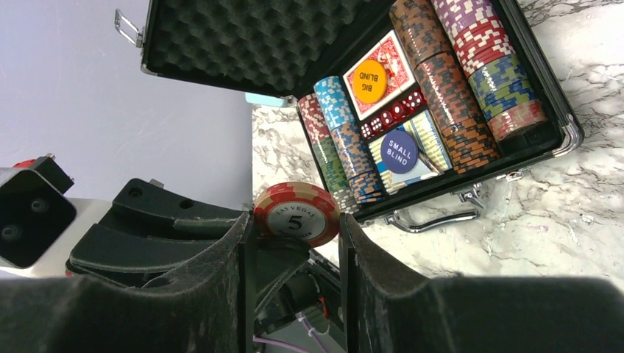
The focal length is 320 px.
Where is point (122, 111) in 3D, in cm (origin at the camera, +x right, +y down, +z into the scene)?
(-33.9, -11.9, 56.2)

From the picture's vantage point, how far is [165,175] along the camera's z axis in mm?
642

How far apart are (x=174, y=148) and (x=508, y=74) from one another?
1.908 feet

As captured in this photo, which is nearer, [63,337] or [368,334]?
[63,337]

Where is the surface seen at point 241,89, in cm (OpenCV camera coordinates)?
(-10.2, -12.6, 45.2)

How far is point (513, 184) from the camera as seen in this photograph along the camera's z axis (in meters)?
0.299

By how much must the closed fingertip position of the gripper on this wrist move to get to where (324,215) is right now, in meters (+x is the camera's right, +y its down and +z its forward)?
(0.010, -0.003, -0.011)

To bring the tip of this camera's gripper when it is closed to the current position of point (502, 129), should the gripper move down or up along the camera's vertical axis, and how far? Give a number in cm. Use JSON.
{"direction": "up", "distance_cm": 5.8}

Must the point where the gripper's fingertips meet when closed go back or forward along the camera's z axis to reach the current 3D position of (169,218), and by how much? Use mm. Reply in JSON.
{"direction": "forward", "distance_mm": 31}

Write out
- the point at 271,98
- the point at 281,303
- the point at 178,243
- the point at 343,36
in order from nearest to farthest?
the point at 178,243 → the point at 343,36 → the point at 281,303 → the point at 271,98

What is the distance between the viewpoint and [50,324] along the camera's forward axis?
0.106 feet

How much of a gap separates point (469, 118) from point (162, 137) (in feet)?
1.796

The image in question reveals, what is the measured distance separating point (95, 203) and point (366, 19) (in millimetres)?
310

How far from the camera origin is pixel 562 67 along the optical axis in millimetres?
254

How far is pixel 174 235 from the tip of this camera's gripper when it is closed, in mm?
85

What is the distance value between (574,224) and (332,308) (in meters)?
0.394

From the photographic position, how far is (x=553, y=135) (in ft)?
0.794

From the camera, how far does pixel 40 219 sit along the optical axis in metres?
0.175

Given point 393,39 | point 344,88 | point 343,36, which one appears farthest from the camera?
point 344,88

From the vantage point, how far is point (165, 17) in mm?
318

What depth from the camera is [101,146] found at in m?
0.558

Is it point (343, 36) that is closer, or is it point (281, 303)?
point (343, 36)

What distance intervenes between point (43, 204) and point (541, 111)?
1.116ft

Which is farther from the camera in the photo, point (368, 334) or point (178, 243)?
point (178, 243)

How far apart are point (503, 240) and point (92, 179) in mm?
637

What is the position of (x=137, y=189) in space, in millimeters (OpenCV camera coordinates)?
(-106, 7, 192)

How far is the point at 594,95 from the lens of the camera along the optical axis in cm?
24.2
